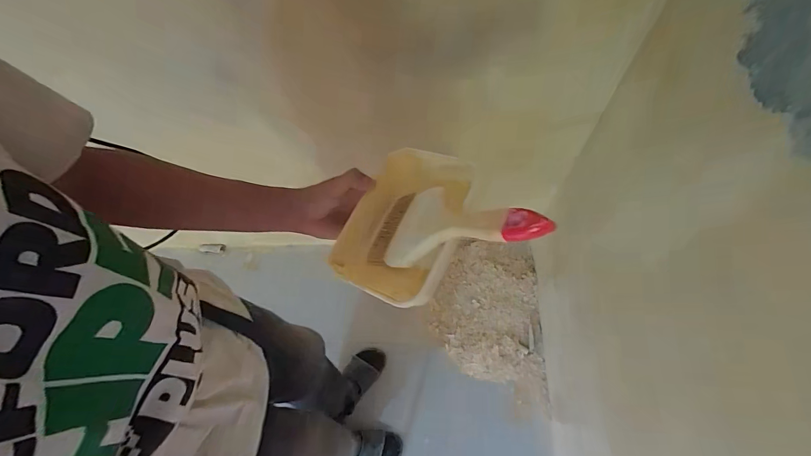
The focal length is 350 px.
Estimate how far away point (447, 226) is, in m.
0.322
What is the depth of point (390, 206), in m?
0.356
